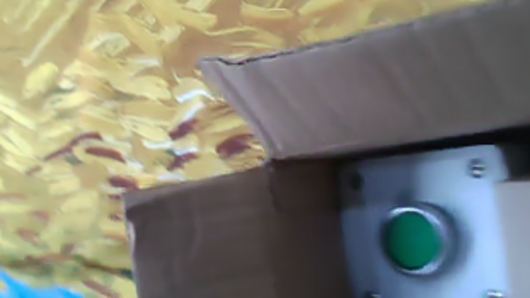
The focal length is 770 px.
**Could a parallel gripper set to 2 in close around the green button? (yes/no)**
Yes

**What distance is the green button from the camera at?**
12.2 in

